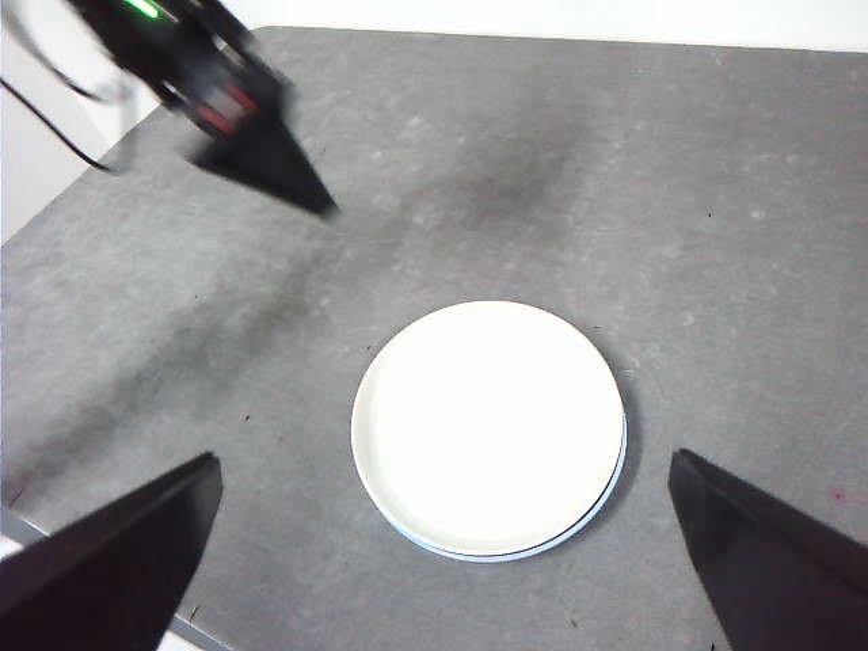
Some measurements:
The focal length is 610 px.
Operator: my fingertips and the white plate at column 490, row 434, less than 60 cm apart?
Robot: Yes.
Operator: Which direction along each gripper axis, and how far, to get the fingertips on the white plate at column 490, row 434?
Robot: 3.5 cm right, then 18.2 cm down, then 30.9 cm forward.
